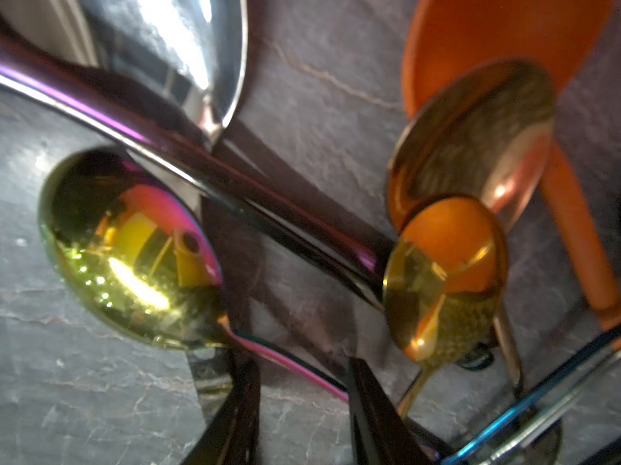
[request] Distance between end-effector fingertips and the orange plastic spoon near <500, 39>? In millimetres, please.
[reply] 107 millimetres
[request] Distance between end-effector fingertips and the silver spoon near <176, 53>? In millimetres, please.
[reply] 99 millimetres
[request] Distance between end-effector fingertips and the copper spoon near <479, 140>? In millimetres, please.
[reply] 88 millimetres
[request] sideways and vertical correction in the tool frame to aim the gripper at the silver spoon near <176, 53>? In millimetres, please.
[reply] left 29 millimetres and up 94 millimetres
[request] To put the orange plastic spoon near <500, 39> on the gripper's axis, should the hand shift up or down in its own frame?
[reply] up
